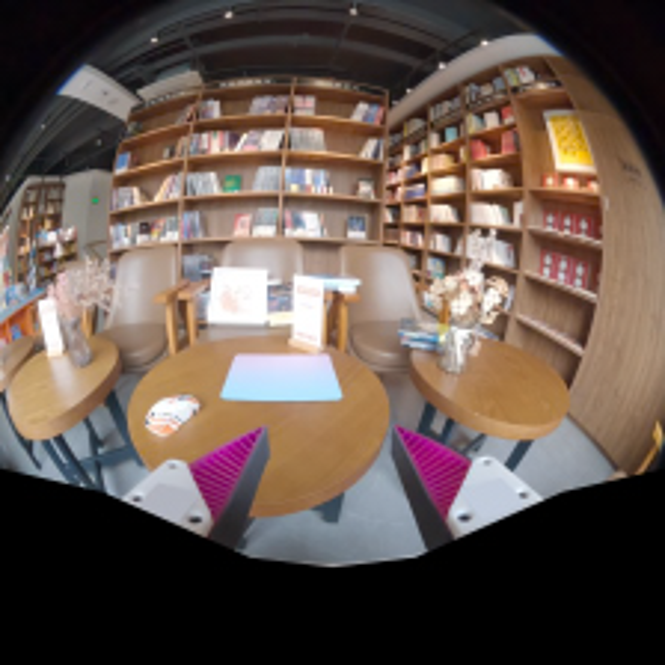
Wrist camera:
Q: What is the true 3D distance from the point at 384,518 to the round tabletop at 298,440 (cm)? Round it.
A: 58 cm
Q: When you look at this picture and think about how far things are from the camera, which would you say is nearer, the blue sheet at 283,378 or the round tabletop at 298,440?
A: the round tabletop
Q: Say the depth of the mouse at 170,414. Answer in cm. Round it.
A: 38 cm
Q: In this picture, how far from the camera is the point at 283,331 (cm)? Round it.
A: 113 cm
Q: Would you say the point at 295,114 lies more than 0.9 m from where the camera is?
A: yes
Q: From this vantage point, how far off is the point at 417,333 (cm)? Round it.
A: 82 cm
